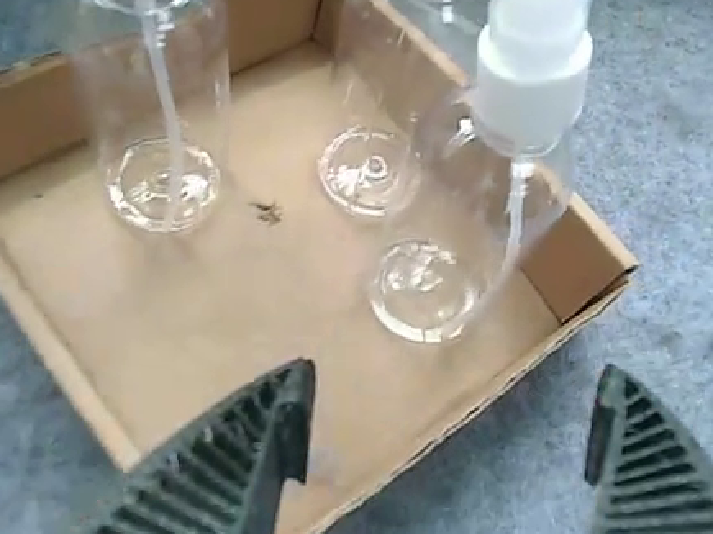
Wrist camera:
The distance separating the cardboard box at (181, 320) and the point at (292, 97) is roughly 9.7 cm.
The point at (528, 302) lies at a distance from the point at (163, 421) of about 12.7 cm.
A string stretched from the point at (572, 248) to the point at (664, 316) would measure 5.6 cm.
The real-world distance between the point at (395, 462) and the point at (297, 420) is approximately 11.1 cm.
